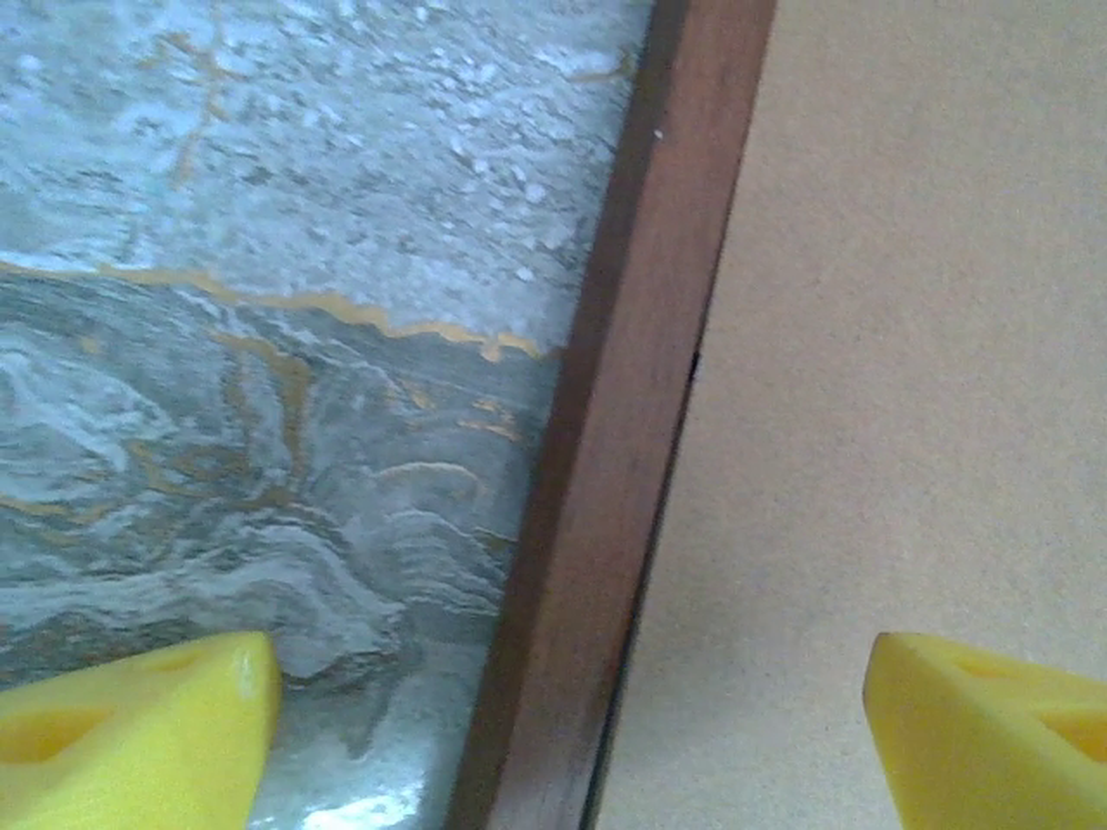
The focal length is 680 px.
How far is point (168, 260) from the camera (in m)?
0.09
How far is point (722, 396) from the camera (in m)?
0.12
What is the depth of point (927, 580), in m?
0.14
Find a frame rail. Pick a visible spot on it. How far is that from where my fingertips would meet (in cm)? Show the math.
Where the fingertips would meet: pixel (571, 671), depth ≈ 9.3 cm
Frame rail: pixel (625, 450), depth ≈ 10.4 cm
Ahead = object depth - fingertip depth = 10.4 - 9.3 = 1.1 cm
Right of the fingertips ≈ 0.8 cm
Down from the fingertips ≈ -3.0 cm
Total distance = sqrt(ahead^2 + right^2 + down^2) = sqrt(1.1^2 + 0.8^2 + (-3.0)^2) = 3.3 cm
